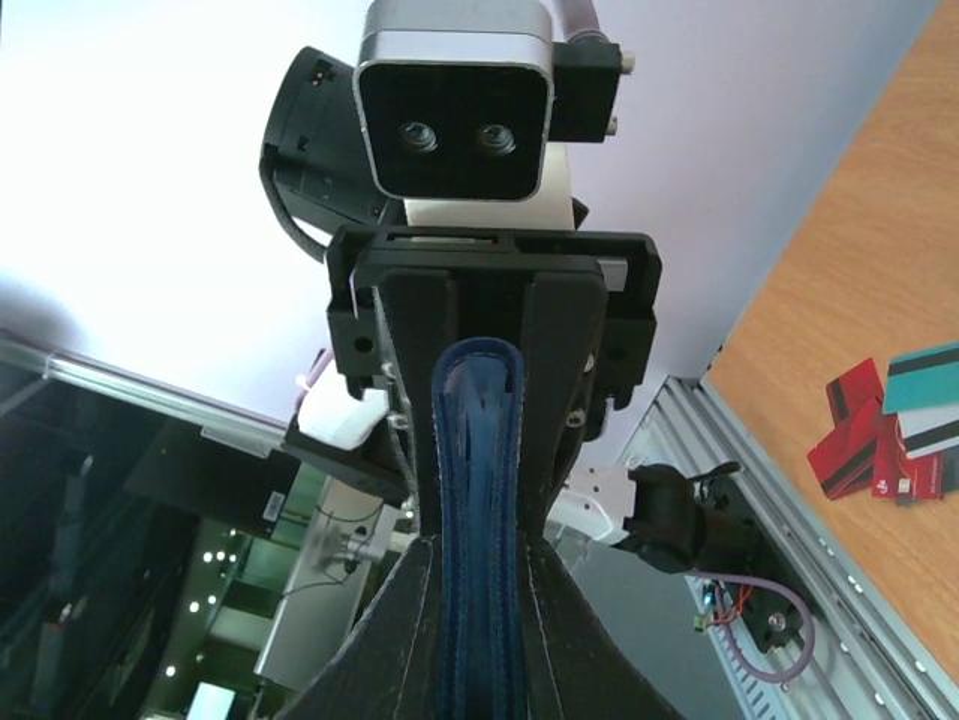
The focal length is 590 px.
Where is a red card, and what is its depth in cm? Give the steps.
Location: (857, 386)
Endpoints: (829, 403), (878, 379)
Size in pixels = √((878 − 829)² + (403 − 379)²) = 55 px
True size ≈ 4.8 cm
Depth = focal length × true size ÷ size in pixels = 590 × 4.8 ÷ 55 = 51.5 cm
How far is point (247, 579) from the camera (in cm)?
422.0
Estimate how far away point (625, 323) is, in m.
0.191
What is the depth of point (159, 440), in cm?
92.7
